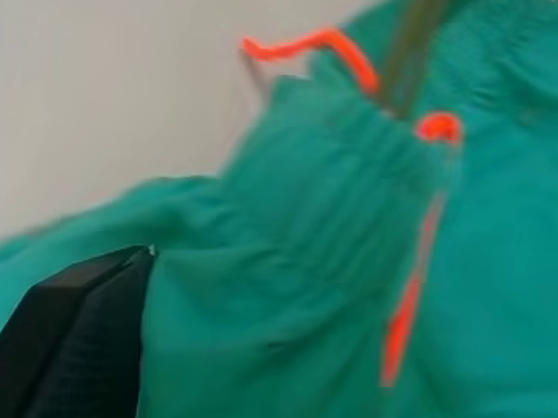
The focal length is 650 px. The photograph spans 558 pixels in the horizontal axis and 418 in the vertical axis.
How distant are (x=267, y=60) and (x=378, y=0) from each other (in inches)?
2.41

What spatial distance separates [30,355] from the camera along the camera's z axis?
2.72 inches

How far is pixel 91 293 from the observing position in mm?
79

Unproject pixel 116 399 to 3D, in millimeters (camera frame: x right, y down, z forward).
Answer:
(-21, 25, 84)

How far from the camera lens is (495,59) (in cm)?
25.9

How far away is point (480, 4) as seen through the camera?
27.4 cm

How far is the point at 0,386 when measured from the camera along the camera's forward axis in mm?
66

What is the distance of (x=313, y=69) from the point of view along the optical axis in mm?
289

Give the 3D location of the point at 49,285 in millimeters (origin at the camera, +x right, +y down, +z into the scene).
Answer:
(-28, 9, 80)

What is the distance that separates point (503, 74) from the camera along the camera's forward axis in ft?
0.842

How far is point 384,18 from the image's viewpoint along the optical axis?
11.57 inches

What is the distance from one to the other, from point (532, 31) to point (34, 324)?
0.247m
